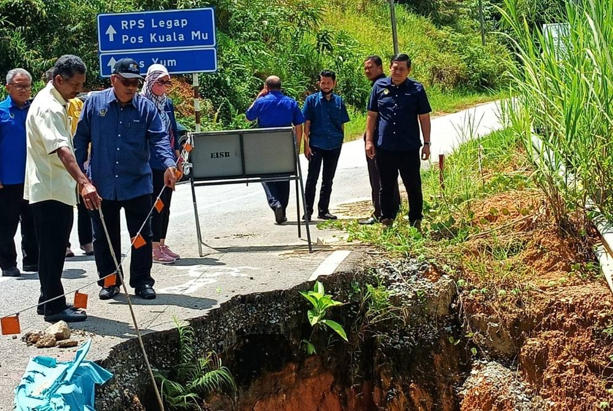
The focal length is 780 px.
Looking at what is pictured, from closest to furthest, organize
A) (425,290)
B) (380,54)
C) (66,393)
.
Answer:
1. (66,393)
2. (425,290)
3. (380,54)

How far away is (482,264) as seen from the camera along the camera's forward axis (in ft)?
20.3

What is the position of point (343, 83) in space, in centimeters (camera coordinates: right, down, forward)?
(125, -411, 2648)

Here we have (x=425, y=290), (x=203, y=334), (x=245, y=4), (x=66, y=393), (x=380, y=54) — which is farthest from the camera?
(x=380, y=54)

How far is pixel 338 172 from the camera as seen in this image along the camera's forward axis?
46.3 ft

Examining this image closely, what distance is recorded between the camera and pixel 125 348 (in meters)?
4.61

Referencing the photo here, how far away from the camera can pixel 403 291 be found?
20.0ft

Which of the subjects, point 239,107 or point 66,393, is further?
point 239,107

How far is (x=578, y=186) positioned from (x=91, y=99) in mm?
3608

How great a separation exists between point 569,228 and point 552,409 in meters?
1.44

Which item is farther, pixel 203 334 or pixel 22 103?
pixel 22 103

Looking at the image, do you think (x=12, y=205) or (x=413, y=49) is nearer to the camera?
(x=12, y=205)

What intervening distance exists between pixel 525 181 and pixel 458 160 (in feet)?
5.79

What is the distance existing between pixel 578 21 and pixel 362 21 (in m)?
32.4

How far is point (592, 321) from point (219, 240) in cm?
402

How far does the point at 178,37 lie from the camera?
31.6 ft

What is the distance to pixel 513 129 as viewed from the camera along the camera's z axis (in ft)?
22.2

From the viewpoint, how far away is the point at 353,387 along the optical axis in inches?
234

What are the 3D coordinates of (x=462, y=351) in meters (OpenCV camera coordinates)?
(1.20, 1.12, 6.01)

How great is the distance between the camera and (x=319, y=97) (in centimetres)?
923

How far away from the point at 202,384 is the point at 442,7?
4400 cm

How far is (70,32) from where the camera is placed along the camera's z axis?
19.2 meters

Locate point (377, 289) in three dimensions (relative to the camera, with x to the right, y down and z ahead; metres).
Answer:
(0.55, 0.65, 6.06)
